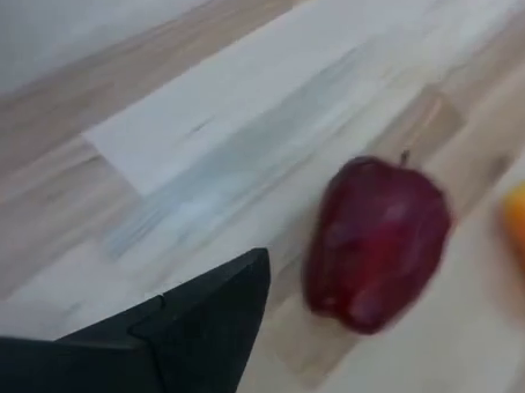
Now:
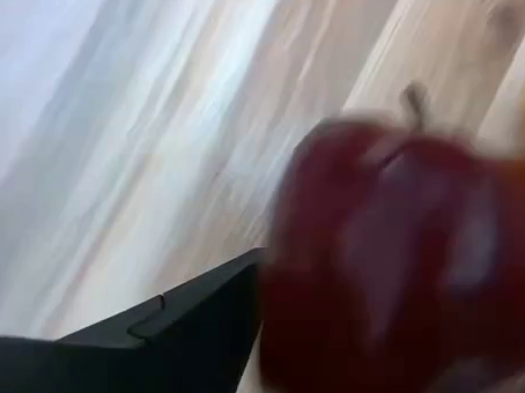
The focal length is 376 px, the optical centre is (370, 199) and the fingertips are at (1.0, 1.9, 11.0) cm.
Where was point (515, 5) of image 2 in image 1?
[504, 159]
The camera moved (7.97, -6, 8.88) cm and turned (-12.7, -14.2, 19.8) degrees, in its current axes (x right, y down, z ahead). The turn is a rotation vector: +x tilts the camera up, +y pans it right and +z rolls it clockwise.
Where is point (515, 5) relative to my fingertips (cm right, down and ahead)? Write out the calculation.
In image 1: (504, 159)
Lens distortion: small
Corrected for the turn = (504, 159) rotated by (12.7, 14.2, -19.8) degrees = (591, -10)
Parallax in x = 591 − 515 = 76 px
Pixels from centre = 591 − 370 = 221 px
Depth = (focal length × move right − pixels from centre × move ahead) ÷ parallax = (376 × 7.97 − 221 × 8.88) ÷ 76 = (2996.72 − 1962.48) ÷ 76 = 1034.24 ÷ 76 = 13.6 cm
Right of the camera = (x − centre x) × depth ÷ focal length = (515 − 370) × 13.6 ÷ 376 = 5.2 cm
Down from the camera = (y − centre y) × depth ÷ focal length = (5 − 199) × 13.6 ÷ 376 = -7.0 cm
Offset = (right, down, depth) − fingertips = (5.2, -7.0, 13.6) − (1.0, 1.9, 11.0) = (4.2, -8.9, 2.6) cm
Would the fingertips close on that exact spot? no
